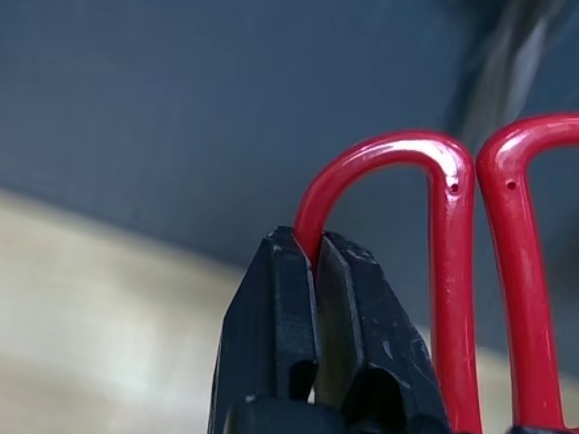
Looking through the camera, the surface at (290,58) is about 22.3 cm away.
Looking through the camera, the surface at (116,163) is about 27.2 cm away.
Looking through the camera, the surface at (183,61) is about 22.6 cm away.
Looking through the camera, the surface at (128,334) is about 30.5 cm away.
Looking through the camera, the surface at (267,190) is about 28.2 cm away.
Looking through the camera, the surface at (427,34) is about 21.2 cm away.
